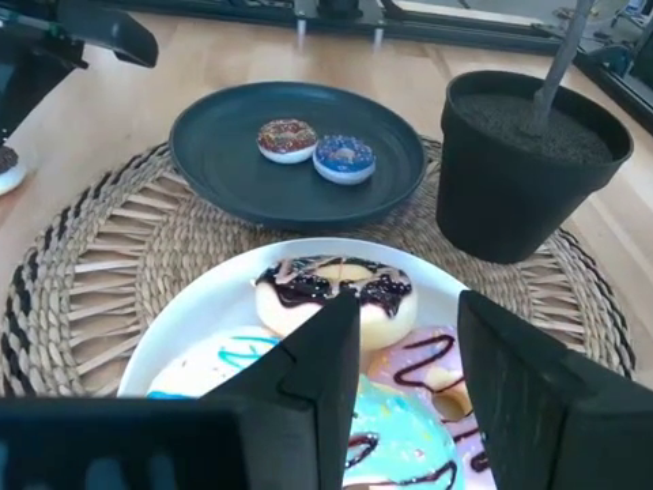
The distance between the lens and the spot at (265, 324) is 21.1 centimetres.
The distance from the camera to the spot at (306, 185) comes out to 34.3 centimetres.
The photo places the spot at (42, 330) at a depth of 24.5 centimetres.
The straight-line distance between the spot at (306, 185) and the spot at (119, 33) is 15.0 centimetres.
The estimated distance from the spot at (285, 153) to the spot at (381, 433) is 25.1 centimetres.
